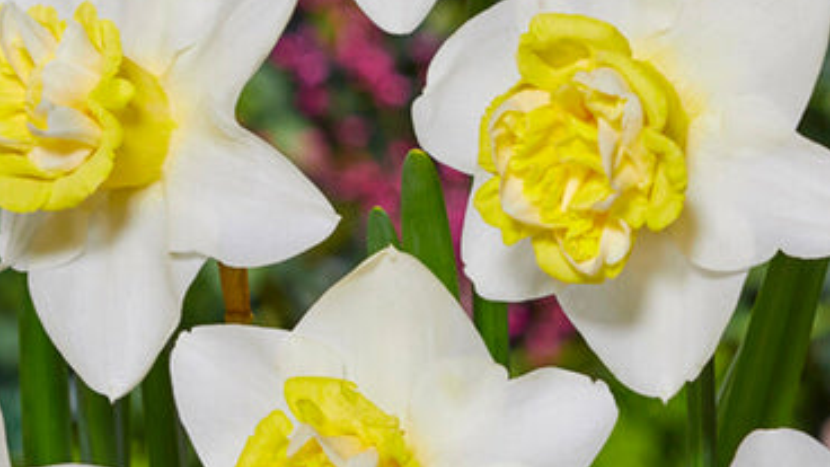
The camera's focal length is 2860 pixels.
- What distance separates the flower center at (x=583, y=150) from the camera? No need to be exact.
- Around 47 cm.
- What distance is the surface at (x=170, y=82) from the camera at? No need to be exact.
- 53 cm or so.
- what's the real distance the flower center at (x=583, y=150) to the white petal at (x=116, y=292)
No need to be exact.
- Approximately 10 cm.
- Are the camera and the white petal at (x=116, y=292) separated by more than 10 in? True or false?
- True
